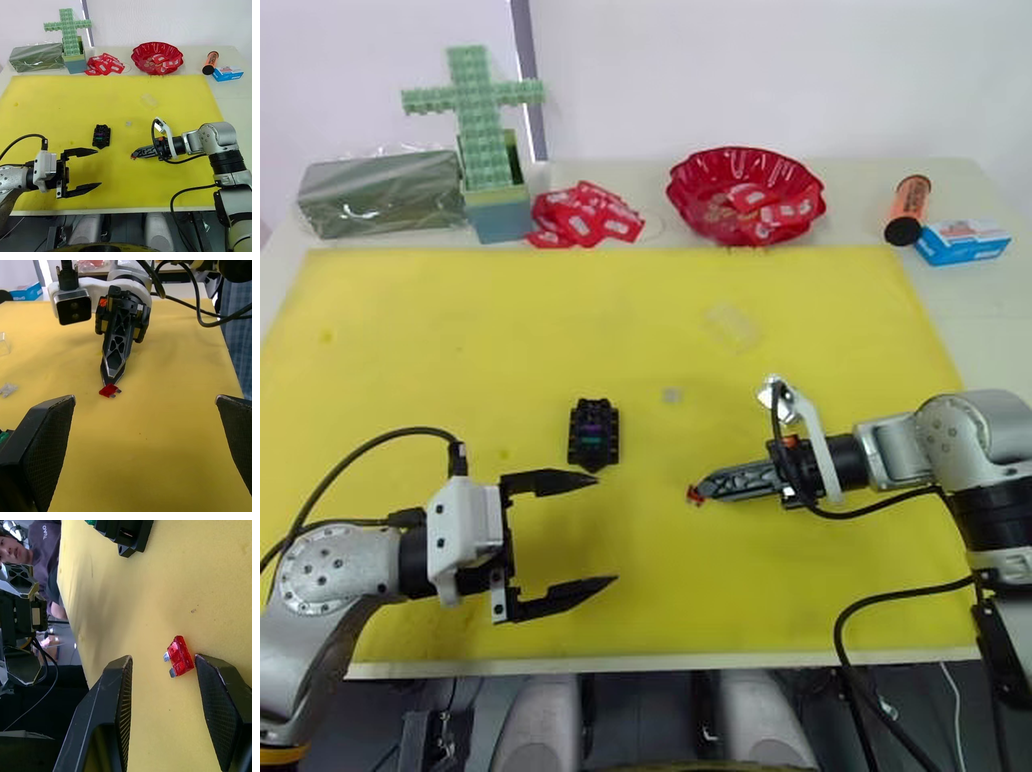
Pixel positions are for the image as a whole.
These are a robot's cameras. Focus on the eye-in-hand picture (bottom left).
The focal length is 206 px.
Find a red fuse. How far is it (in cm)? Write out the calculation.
Position in the image: (180, 655)
Endpoints: (171, 643), (184, 673)
Apparent size = √((184 − 171)² + (673 − 643)²) = 33 px
Physical size ≈ 1.8 cm
Distance = focal length × physical size / apparent size = 206 × 1.8 / 33 = 11.2 cm
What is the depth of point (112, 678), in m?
0.073
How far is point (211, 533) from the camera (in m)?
0.094
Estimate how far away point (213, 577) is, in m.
0.094
